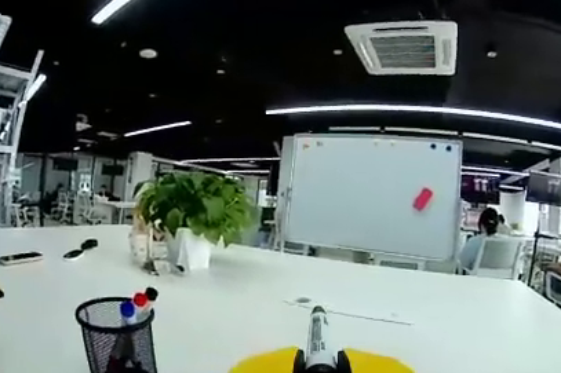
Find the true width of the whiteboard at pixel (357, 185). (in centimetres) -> 58.2
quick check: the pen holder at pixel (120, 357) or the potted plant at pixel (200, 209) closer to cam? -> pen holder
